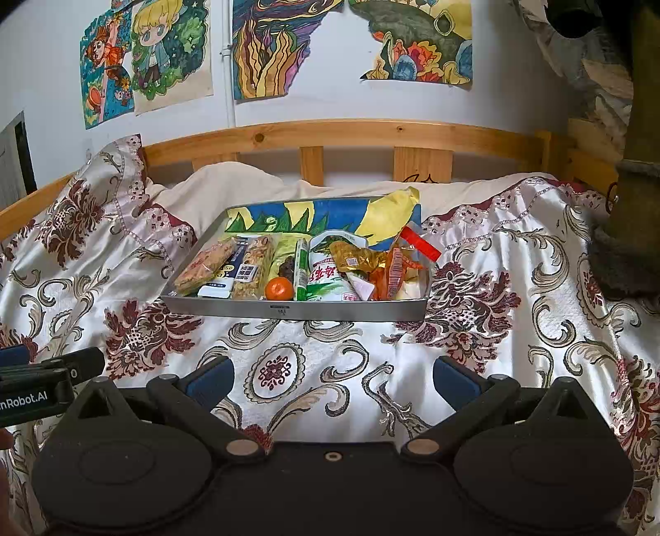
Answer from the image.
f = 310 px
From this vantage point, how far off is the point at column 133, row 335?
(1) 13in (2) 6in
(1)
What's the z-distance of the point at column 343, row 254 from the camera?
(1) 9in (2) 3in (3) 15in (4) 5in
(3)
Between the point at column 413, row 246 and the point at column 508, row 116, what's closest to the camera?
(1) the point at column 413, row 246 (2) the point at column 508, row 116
(1)
